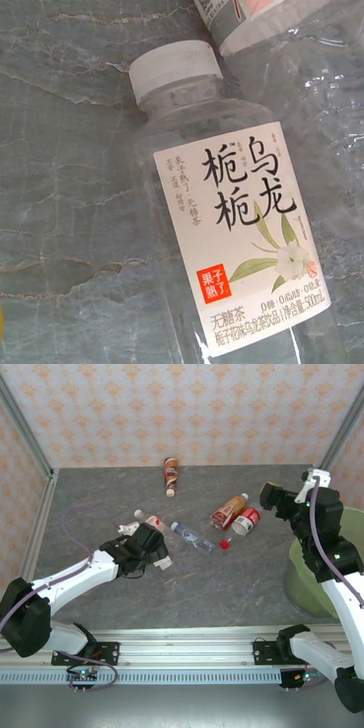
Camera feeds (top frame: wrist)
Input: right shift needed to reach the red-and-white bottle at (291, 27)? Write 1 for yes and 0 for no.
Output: 1
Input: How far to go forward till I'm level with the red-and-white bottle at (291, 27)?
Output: 10.5 cm ahead.
